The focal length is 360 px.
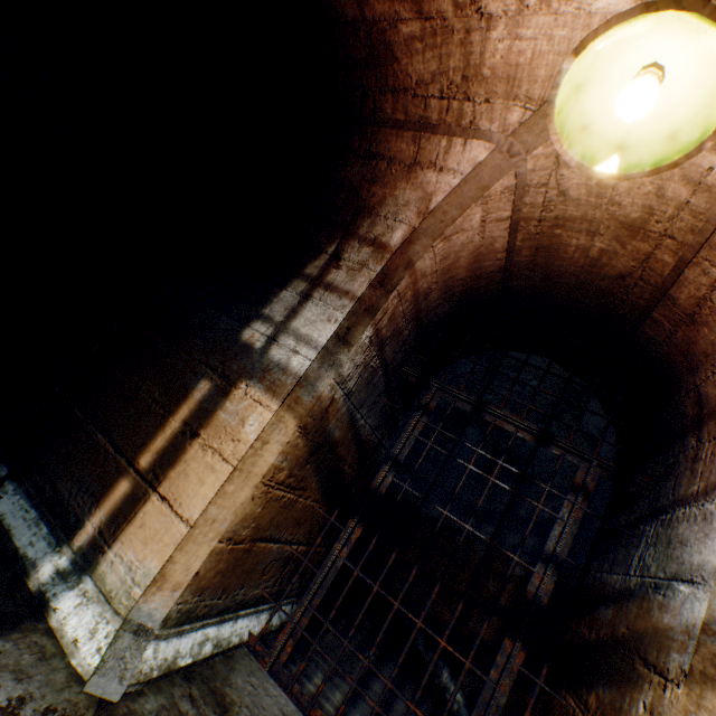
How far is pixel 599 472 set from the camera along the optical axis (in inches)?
87.3

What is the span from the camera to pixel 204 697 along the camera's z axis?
1.71m

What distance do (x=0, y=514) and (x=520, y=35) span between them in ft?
11.2

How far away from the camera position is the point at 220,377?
2070mm

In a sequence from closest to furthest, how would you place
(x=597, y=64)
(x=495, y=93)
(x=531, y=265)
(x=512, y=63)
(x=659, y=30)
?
(x=659, y=30)
(x=597, y=64)
(x=512, y=63)
(x=495, y=93)
(x=531, y=265)

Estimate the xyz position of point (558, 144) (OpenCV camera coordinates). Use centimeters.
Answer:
(71, -75, 126)

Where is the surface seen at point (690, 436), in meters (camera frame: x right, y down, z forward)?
(1.72, 0.41, 1.84)

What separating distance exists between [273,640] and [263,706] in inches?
25.9

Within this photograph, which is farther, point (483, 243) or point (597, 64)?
point (483, 243)

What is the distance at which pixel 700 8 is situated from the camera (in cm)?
84

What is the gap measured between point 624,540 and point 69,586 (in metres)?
2.94

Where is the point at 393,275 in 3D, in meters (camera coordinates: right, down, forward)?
(0.21, -0.49, 2.13)

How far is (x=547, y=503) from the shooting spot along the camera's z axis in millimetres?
3938

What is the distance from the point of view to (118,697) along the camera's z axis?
1425 mm

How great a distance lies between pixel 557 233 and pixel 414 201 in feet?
2.91

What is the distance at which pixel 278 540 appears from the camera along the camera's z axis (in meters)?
2.28

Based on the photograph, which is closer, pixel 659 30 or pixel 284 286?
pixel 659 30

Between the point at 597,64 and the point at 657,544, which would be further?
the point at 657,544

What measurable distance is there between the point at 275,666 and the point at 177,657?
2.37ft

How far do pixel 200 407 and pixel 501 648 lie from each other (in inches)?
83.3

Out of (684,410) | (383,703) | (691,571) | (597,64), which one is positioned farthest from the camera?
(383,703)

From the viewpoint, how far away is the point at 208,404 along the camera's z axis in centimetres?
200

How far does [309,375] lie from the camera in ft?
6.38
